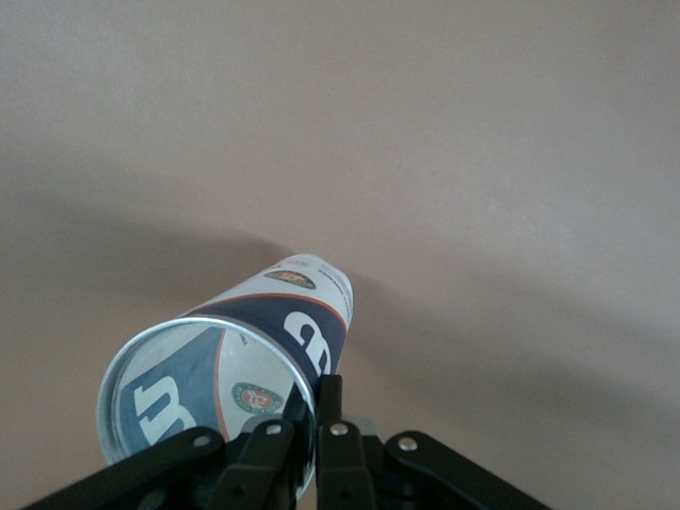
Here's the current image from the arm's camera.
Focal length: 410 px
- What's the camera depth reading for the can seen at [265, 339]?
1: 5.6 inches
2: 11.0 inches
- 1
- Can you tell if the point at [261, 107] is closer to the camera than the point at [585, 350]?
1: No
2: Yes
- 2
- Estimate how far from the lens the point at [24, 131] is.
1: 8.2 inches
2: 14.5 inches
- 2
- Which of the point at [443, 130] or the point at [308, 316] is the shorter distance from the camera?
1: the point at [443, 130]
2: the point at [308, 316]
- 2
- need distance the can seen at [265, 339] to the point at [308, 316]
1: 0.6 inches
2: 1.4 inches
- 2
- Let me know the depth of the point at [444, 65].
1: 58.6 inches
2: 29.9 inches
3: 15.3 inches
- 3
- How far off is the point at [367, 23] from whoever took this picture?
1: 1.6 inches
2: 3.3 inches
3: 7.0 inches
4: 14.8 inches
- 4
